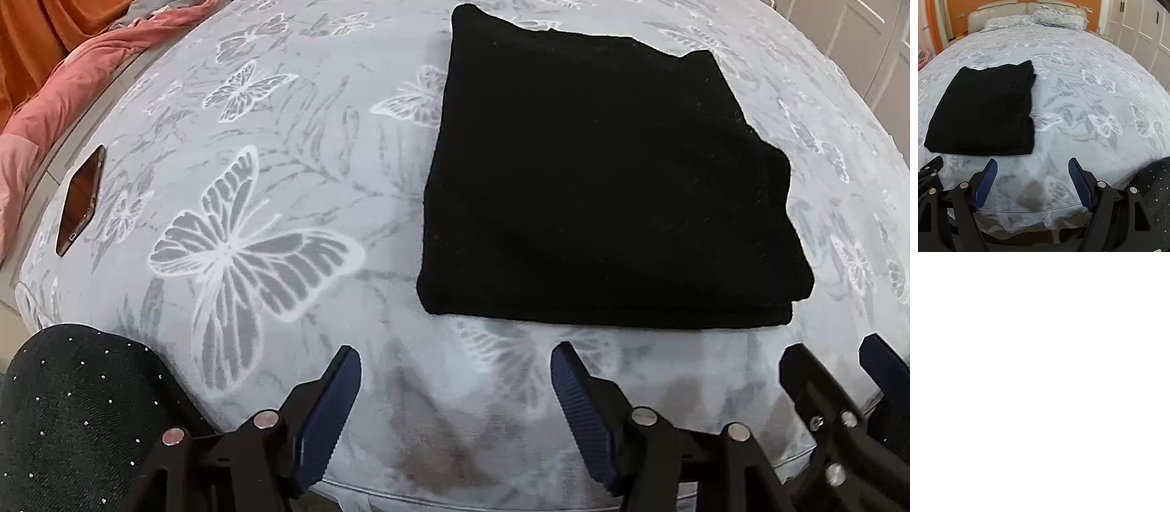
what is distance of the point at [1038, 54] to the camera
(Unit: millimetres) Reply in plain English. About 403 millimetres.
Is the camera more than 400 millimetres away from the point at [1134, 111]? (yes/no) No
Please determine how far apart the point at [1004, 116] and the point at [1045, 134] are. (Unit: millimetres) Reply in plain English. Close to 69 millimetres.
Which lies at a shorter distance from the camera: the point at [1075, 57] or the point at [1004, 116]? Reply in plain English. The point at [1004, 116].
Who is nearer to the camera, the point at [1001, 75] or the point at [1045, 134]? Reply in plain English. Pretty sure it's the point at [1045, 134].
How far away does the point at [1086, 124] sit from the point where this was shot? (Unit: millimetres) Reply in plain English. I'd estimate 207 millimetres.
